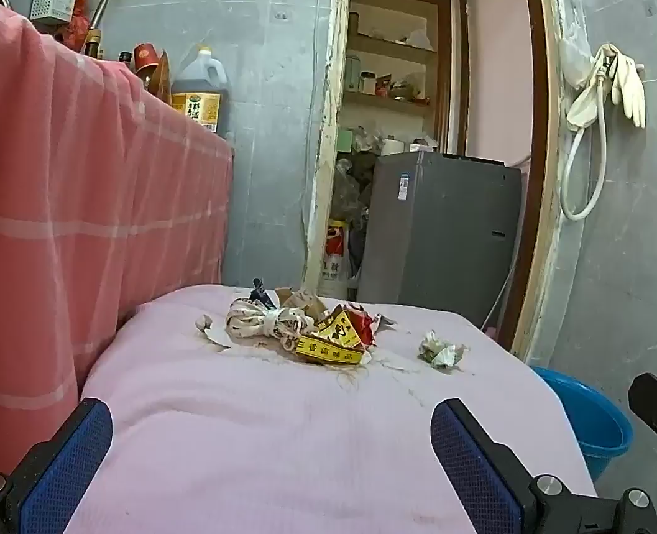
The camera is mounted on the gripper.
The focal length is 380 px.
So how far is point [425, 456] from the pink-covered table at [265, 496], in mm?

Somewhere around 110 mm.

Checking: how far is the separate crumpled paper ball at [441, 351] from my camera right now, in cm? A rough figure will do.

Somewhere near 36 cm.

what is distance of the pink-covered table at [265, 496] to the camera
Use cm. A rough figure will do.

It's roughly 18 cm from the lens.

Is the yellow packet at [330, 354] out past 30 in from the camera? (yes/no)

No.

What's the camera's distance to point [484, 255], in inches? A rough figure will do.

The camera is 56 in from point [484, 255].

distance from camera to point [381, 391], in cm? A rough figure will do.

Somewhere near 30 cm.

